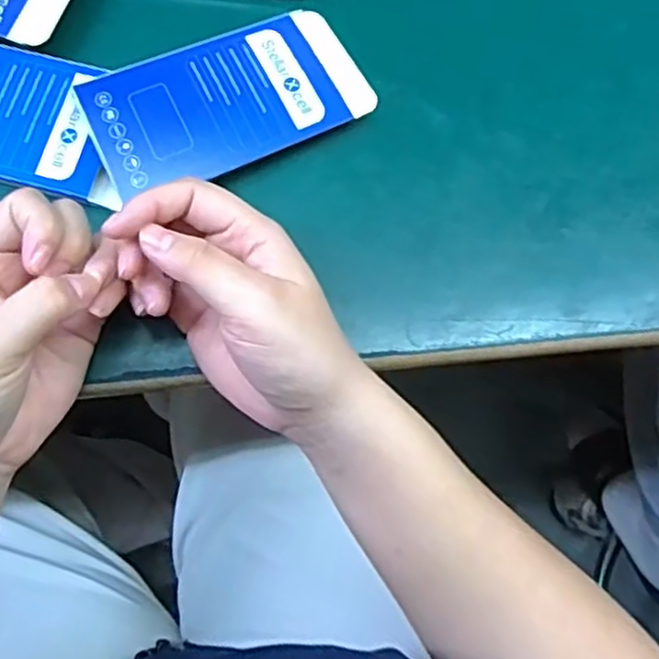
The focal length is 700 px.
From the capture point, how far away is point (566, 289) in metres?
0.38

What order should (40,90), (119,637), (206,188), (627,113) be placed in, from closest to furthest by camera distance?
(206,188) < (40,90) < (627,113) < (119,637)

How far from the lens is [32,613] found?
50.5 centimetres

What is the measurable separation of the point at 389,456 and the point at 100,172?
0.20 meters

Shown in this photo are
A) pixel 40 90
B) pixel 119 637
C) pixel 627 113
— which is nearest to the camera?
pixel 40 90

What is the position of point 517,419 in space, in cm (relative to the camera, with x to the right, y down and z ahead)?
(24.3, 10.3, 106.0)

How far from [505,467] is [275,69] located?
2.656 ft

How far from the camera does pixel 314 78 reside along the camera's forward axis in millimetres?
372

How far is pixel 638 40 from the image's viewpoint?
0.41m

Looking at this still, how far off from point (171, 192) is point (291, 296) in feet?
0.22

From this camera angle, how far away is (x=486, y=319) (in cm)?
37.1

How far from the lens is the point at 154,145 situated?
0.34 m

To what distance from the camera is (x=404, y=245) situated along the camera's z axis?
375mm

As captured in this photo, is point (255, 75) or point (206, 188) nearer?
point (206, 188)

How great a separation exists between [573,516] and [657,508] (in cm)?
20.3

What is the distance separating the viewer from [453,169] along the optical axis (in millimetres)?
386

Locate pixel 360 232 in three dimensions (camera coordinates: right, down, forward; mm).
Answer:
(15, -54, 375)

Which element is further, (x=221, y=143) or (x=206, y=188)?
(x=221, y=143)

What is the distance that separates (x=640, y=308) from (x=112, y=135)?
0.28 metres

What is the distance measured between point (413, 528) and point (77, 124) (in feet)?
0.83

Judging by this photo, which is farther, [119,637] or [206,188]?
[119,637]

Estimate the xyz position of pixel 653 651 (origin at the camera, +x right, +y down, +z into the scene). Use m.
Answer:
(0.132, 0.128, 0.367)

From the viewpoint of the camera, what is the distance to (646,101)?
411mm
